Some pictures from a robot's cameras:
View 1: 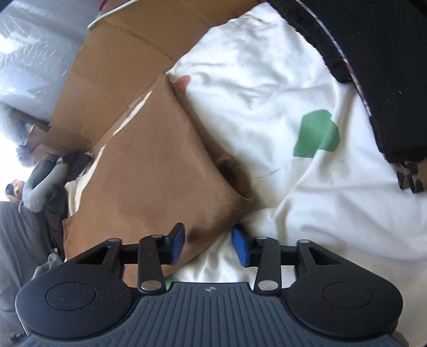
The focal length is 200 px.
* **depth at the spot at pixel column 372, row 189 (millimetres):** 95
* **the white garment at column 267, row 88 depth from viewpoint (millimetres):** 180
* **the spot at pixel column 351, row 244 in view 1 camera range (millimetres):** 94
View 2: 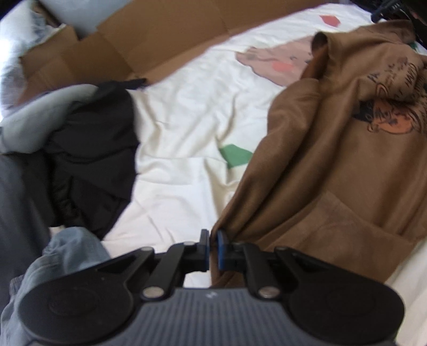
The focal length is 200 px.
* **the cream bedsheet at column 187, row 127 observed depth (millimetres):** 262
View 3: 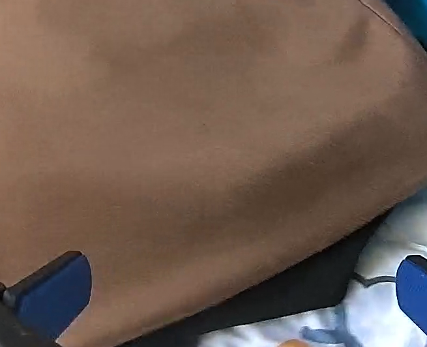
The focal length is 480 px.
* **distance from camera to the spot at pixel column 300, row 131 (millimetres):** 227
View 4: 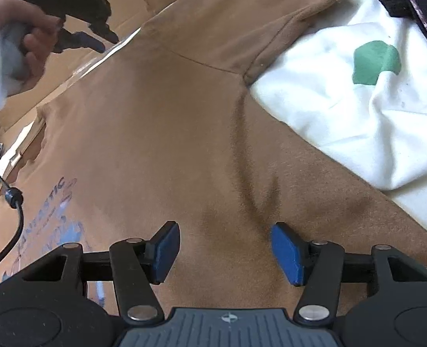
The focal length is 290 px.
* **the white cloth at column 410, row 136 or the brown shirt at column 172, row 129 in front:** white cloth
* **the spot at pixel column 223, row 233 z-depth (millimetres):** 168
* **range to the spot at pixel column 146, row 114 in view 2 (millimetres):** 280
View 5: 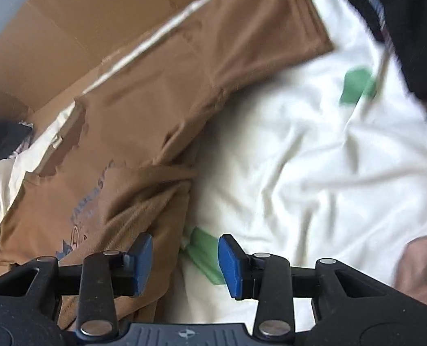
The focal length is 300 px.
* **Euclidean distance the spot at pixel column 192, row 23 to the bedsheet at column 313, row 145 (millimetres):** 276
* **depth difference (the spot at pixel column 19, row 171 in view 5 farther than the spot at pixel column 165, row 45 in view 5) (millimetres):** 142
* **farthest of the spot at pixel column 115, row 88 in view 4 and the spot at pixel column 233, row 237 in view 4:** spot at pixel column 115, row 88 in view 4
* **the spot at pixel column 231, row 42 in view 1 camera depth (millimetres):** 231
